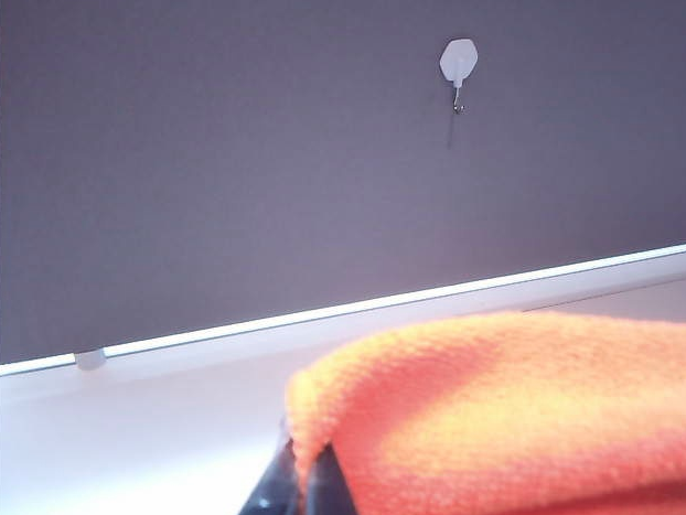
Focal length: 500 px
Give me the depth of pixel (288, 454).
88 millimeters
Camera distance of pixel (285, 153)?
385 millimeters
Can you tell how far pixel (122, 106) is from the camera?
333 millimeters
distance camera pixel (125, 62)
319 millimeters
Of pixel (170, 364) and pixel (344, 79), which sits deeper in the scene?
Pixel (170, 364)
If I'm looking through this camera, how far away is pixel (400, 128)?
402 millimeters
